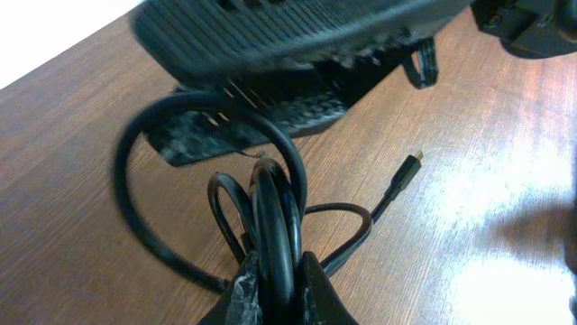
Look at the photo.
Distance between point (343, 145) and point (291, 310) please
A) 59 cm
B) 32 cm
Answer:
B
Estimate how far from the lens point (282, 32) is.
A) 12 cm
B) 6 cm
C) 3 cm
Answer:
B
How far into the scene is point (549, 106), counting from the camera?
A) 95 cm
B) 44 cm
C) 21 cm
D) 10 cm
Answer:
B
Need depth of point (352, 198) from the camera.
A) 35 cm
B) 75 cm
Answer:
A
